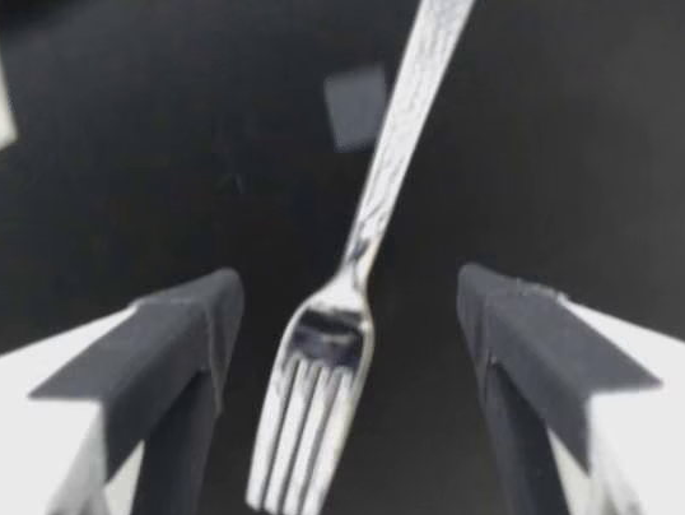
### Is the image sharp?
No, the image is somewhat blurry and low in detail.

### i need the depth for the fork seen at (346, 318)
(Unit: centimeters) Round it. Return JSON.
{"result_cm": 25}

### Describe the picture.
A silver fork lies on a dark surface between two grey and white gripper fingers, with a small grey patch beside its handle.

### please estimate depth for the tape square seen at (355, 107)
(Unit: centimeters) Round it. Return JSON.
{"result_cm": 25}

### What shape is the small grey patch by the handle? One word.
Square

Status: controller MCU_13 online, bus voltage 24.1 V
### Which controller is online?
The controller online is MCU_13.

